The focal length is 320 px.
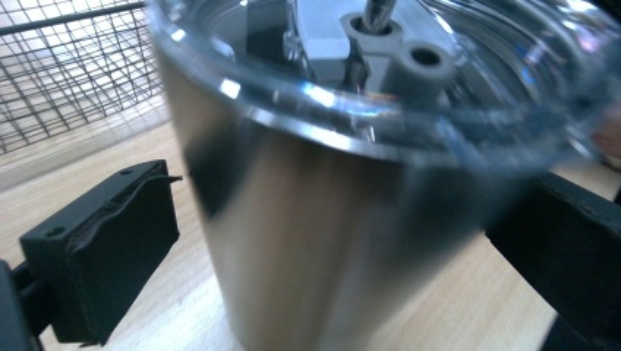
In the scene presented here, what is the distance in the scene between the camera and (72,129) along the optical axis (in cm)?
24.5

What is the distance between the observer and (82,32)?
32.7 cm

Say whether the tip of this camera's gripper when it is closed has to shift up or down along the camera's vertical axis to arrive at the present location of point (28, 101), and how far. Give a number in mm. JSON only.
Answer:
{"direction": "up", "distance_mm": 56}

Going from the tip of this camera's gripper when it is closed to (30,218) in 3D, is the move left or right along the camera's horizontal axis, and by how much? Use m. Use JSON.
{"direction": "left", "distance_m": 0.179}

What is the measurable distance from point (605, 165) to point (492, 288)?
0.190m

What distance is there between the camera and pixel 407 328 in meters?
0.178

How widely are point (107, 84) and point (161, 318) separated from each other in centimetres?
22.0

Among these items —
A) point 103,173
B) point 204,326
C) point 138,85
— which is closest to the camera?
point 204,326

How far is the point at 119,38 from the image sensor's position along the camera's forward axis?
32.6 centimetres

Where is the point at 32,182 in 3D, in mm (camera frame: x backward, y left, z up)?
(-212, 187, -4)

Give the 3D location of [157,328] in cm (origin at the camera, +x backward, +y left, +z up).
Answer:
(-16.5, 8.0, -8.0)

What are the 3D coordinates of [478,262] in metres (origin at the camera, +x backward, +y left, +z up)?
(-0.208, -0.110, -0.057)

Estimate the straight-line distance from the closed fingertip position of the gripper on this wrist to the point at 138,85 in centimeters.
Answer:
25.1

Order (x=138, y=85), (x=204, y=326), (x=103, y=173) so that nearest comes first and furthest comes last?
(x=204, y=326), (x=103, y=173), (x=138, y=85)

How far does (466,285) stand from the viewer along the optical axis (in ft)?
0.647

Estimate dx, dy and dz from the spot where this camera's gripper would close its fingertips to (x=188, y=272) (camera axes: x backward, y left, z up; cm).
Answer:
(-7.7, 7.6, -6.1)

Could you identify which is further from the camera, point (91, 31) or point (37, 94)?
point (91, 31)

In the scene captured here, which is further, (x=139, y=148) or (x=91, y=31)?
(x=91, y=31)

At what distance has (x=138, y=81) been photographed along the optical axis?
28.9cm

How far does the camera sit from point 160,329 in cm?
16.5

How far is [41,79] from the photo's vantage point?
0.906 ft

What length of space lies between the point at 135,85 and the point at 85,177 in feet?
0.348

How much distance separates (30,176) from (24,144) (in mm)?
34

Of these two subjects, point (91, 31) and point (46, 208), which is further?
point (91, 31)

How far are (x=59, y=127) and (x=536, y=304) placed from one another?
0.357 metres

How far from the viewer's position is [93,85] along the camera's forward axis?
278mm

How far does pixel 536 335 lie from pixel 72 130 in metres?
0.345
